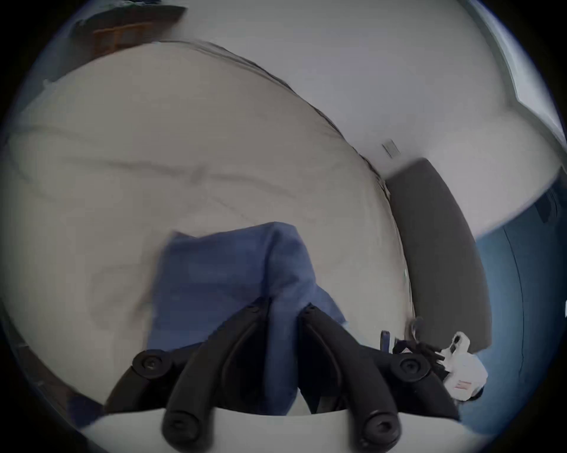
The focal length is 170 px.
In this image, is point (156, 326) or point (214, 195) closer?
point (156, 326)

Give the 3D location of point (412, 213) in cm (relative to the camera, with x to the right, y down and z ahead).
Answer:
(93.8, -10.3, 99.0)

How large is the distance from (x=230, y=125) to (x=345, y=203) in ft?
1.60

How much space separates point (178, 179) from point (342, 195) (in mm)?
567

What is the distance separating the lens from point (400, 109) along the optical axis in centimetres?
84.1

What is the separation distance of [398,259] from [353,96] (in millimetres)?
1134

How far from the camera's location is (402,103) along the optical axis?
793 mm

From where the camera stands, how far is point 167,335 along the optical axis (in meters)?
0.14

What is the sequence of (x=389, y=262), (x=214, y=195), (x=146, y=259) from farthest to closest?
(x=389, y=262), (x=214, y=195), (x=146, y=259)

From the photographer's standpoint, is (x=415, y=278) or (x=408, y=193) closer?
(x=415, y=278)

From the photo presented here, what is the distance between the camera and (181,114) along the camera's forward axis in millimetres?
289

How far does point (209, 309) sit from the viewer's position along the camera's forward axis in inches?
6.95

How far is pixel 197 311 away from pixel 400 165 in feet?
5.64

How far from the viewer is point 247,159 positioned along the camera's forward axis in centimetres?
36.9

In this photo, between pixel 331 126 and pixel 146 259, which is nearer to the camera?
pixel 146 259

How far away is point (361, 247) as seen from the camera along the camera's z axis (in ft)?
1.87

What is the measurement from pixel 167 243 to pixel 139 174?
12.7cm

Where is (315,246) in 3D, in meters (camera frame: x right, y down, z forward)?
(0.076, 0.047, 0.398)

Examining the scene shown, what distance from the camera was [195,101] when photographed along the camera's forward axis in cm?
33.3

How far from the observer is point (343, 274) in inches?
16.91

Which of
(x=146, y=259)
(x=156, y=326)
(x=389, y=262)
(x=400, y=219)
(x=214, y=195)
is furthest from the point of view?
(x=400, y=219)

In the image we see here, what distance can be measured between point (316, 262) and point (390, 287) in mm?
525

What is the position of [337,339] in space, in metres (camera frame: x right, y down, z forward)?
(0.024, 0.050, 0.061)
